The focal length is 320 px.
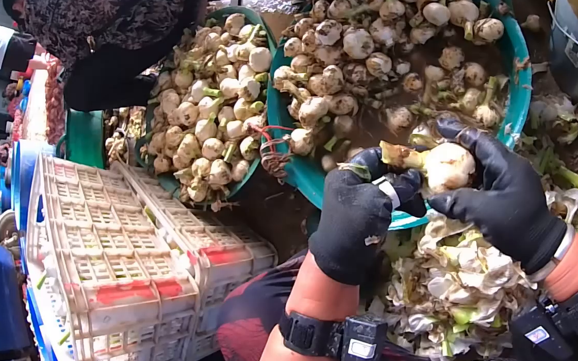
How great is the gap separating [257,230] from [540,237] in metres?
0.868

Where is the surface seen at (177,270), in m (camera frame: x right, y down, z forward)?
(-0.247, 0.185, 0.632)

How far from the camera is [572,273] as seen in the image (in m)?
0.158

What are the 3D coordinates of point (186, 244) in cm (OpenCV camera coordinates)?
(-23.3, 13.7, 67.3)

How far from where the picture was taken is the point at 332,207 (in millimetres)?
272

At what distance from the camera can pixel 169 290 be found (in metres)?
0.563

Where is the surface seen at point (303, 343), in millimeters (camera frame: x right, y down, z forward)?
(5, 145, 258)

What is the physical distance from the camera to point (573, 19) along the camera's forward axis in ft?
0.962

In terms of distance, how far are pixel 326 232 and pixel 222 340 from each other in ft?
0.674

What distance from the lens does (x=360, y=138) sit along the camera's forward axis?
64.4cm

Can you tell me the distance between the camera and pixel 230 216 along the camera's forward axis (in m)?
0.923

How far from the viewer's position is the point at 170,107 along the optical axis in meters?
0.817

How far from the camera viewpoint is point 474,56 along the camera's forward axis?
0.508m

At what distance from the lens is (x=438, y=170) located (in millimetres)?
249

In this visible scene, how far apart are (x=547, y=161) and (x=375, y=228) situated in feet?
1.699
